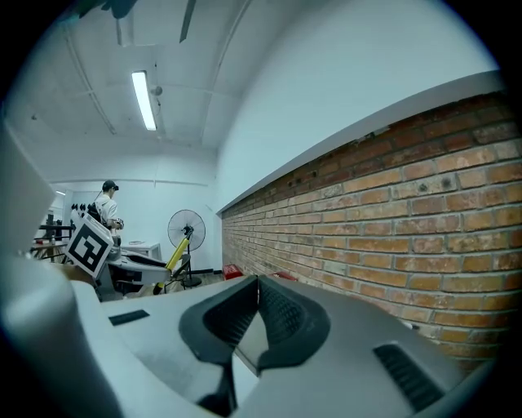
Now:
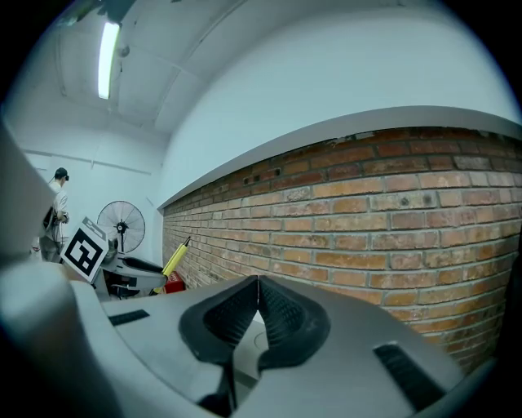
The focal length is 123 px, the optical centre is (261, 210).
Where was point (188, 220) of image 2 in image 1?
[245, 221]
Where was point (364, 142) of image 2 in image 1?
[382, 137]
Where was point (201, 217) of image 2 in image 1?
[256, 217]
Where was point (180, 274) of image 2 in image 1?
[238, 266]
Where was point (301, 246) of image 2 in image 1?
[337, 234]
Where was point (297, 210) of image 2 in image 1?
[332, 204]
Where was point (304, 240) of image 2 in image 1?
[339, 229]
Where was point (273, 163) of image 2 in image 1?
[310, 167]
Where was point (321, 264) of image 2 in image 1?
[354, 249]
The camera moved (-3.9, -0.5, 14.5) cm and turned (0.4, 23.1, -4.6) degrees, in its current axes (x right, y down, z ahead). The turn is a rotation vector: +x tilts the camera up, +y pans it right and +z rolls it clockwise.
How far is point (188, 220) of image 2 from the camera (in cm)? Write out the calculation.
Match in image 1: (245, 221)
Lens distortion: too large to triangulate
Depth ≈ 107.3 cm
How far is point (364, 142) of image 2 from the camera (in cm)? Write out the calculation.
Match in image 1: (382, 137)
Lens distortion: too large to triangulate
Depth ≈ 31.5 cm
